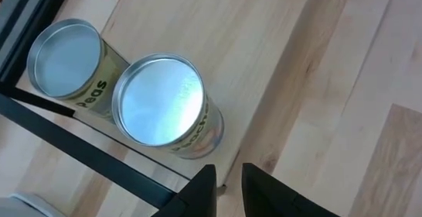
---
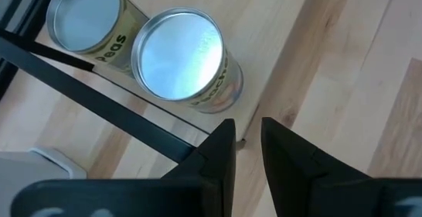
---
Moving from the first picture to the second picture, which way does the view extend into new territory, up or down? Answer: Down.
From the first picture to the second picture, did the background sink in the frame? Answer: No.
